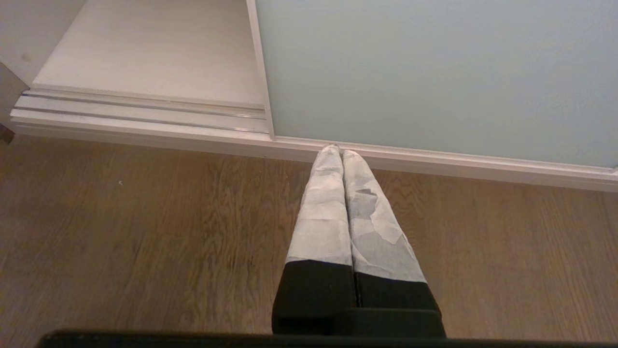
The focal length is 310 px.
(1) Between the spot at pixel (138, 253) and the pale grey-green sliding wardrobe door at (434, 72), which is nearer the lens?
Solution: Comparing the pale grey-green sliding wardrobe door at (434, 72) with the spot at pixel (138, 253), the nearer to the camera is the pale grey-green sliding wardrobe door at (434, 72).
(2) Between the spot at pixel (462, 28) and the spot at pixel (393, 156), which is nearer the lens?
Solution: Comparing the spot at pixel (393, 156) with the spot at pixel (462, 28), the nearer to the camera is the spot at pixel (462, 28).
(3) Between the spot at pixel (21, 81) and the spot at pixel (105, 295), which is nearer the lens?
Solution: Comparing the spot at pixel (105, 295) with the spot at pixel (21, 81), the nearer to the camera is the spot at pixel (105, 295).
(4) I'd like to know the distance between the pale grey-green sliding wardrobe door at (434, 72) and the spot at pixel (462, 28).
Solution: The pale grey-green sliding wardrobe door at (434, 72) and the spot at pixel (462, 28) are 86 mm apart.
